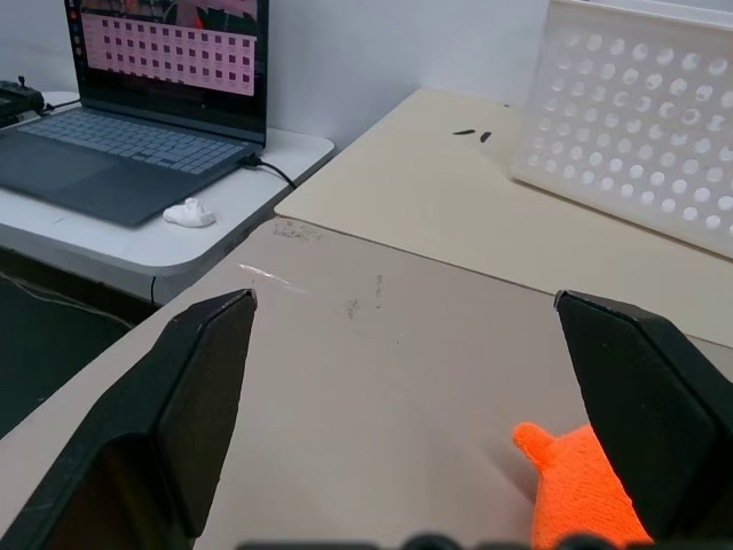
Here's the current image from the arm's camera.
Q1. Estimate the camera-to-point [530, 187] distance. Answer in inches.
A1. About 15.6 inches.

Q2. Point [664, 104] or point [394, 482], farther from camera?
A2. It's point [664, 104].

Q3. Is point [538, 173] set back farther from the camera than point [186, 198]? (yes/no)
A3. no

